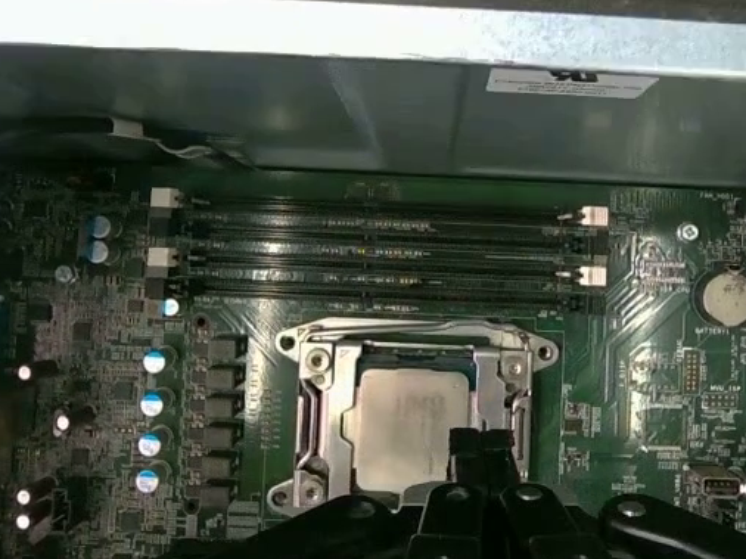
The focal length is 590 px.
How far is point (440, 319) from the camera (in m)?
0.213
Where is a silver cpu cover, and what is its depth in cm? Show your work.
Pixel: (385, 385)
Endpoints: (298, 415), (530, 415)
Span in the image = 530 - 298 = 232 px
True span ≈ 8.2 cm
Distance = focal length * true span / span in the image = 590 * 8.2 / 232 = 20.9 cm
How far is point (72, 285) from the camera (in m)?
0.211
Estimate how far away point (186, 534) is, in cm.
20.8
